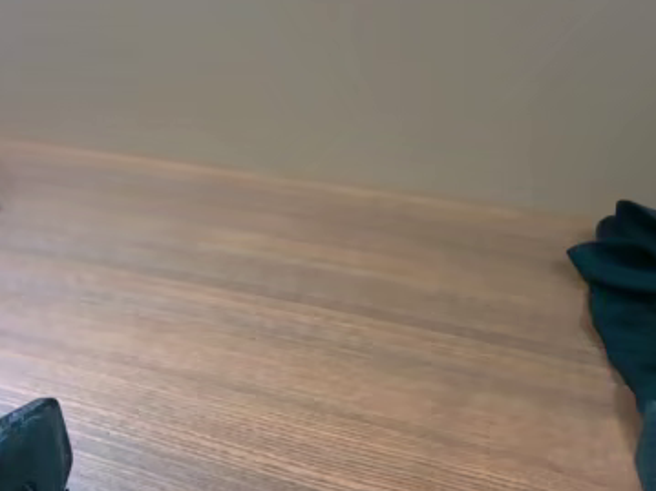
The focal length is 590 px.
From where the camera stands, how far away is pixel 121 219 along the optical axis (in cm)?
57.4

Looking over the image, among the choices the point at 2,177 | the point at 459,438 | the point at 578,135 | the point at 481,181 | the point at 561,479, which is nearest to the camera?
the point at 561,479

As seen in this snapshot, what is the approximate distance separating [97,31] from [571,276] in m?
0.560

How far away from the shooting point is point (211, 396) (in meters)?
0.369

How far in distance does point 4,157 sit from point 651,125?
70.7 centimetres

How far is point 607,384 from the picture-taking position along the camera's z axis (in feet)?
1.234

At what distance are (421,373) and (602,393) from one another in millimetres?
114

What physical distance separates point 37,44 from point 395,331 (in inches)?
21.96

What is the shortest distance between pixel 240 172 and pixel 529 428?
44.5 centimetres

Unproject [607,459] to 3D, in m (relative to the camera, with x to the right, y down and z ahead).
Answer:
(0.155, 0.118, 0.324)

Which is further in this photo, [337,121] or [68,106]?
[68,106]

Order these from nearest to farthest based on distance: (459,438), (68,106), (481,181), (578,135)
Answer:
(459,438)
(578,135)
(481,181)
(68,106)

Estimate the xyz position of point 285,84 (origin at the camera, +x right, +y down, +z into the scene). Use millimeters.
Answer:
(-44, -171, 624)

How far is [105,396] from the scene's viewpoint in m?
0.368

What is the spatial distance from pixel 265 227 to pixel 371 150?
0.150 metres

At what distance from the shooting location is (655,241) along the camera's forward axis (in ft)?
1.494

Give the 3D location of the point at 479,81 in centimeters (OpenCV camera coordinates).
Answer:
(14.7, -15.9, 55.6)

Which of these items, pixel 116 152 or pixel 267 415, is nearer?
pixel 267 415

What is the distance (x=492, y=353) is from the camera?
1.326 ft

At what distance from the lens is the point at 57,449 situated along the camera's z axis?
0.313ft

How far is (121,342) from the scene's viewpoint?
41.6 cm

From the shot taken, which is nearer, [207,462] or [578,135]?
[207,462]

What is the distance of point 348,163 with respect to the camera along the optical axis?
0.646 m
